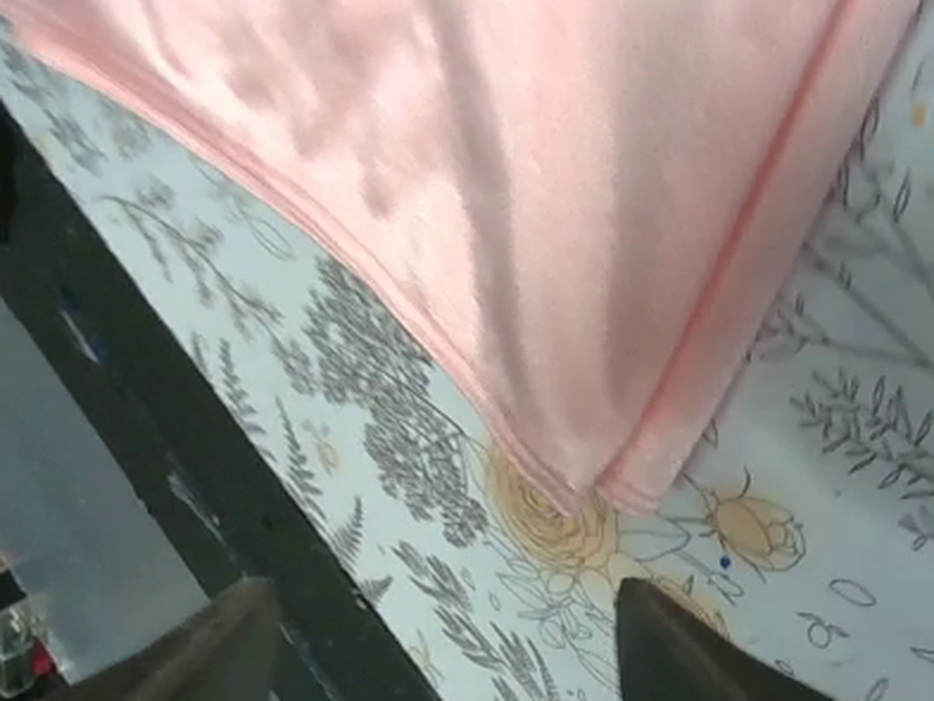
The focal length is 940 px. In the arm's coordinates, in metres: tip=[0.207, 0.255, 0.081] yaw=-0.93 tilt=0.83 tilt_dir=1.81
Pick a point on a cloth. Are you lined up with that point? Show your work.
Cloth: pixel (564, 124)
Where the gripper would land if lowered straight down: (666, 459)
Error right in the image ≈ -0.029 m
Error up in the image ≈ 0.060 m
Image right, in the arm's axes = (cos(yaw), sin(yaw)) = (cos(-0.93), sin(-0.93)) = (0.598, -0.802)
Image up, in the arm's axes = (-sin(yaw), cos(yaw)) = (0.802, 0.598)
Move = error right · image right + error up · image up = -0.029 · (0.598, -0.802) + 0.060 · (0.802, 0.598) = (0.031, 0.059) m
Goal = tip + move = (0.207, 0.255) + (0.031, 0.059) = (0.238, 0.314) m
Distance to move = √(0.031² + 0.059²) = 0.067 m
Lined up (within 0.02 m)? 0.067 ≥ 0.02, so no
